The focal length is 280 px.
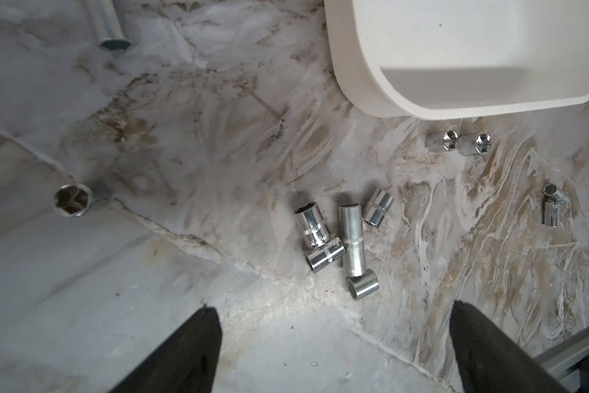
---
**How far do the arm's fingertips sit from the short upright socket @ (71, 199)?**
The fingertips are 5.3 inches from the short upright socket @ (71, 199).

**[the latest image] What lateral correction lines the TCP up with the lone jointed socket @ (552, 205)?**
I'd say 9.1 inches right.

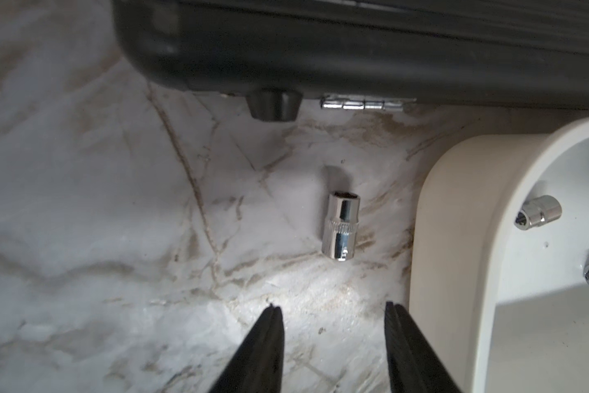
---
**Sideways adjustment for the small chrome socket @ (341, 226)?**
Roughly 0.1 inches right.

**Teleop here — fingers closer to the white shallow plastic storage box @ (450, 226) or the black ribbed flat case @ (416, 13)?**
The nearer one: the white shallow plastic storage box.

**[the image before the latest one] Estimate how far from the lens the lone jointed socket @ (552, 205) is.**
I'd estimate 11.6 inches.

